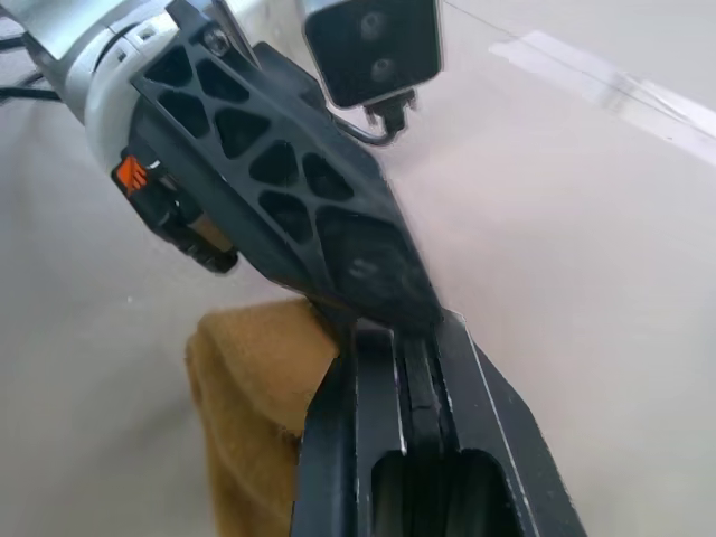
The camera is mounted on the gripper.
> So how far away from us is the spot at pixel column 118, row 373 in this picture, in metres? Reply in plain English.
In camera coordinates, the spot at pixel column 118, row 373 has a depth of 0.169 m.
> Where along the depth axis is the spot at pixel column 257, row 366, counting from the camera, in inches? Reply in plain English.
From the lens, the spot at pixel column 257, row 366 is about 4.3 in away.
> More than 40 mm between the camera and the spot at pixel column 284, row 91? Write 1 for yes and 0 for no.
1
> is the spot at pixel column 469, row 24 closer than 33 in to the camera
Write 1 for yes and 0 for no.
1
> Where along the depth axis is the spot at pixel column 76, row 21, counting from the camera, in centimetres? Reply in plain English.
Along the camera's viewing axis, the spot at pixel column 76, row 21 is 13.4 cm out.
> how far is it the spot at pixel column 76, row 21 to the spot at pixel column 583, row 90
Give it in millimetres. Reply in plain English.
In the real scene, the spot at pixel column 76, row 21 and the spot at pixel column 583, row 90 are separated by 295 mm, point to point.
